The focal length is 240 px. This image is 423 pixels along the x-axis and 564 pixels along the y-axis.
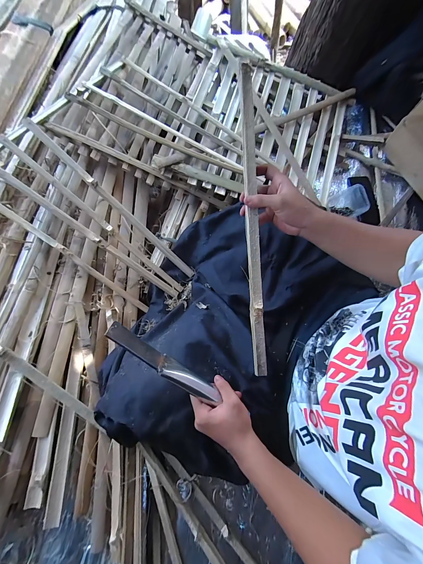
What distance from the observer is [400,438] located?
196 millimetres

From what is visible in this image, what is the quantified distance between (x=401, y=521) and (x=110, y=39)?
3.635 ft

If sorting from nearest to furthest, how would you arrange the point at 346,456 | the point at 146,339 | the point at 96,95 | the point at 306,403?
1. the point at 346,456
2. the point at 306,403
3. the point at 146,339
4. the point at 96,95

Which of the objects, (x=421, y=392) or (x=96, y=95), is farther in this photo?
(x=96, y=95)

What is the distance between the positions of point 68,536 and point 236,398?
0.58 m

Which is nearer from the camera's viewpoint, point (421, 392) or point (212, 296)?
point (421, 392)

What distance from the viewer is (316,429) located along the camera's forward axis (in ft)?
1.16

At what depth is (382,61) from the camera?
2.373 ft

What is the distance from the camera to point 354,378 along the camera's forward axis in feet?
0.95

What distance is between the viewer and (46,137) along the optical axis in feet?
1.88

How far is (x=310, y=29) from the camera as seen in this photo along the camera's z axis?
78.0 cm

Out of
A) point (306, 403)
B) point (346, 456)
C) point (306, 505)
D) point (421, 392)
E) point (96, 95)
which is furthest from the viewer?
point (96, 95)

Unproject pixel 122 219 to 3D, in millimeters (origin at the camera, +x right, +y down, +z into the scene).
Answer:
(-233, -162, 628)

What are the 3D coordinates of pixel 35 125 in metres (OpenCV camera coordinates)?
(-0.415, -0.370, 0.576)

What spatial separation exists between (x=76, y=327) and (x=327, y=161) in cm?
84.7

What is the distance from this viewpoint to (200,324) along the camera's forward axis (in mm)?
487

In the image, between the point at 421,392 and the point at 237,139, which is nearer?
the point at 421,392

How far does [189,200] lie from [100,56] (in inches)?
18.74

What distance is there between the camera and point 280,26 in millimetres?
1935

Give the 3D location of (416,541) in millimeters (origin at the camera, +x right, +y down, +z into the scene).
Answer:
(143, 181, 159)

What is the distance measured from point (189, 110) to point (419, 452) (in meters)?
0.80

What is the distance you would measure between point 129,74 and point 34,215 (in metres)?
0.47

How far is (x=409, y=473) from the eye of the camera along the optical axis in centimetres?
18.0
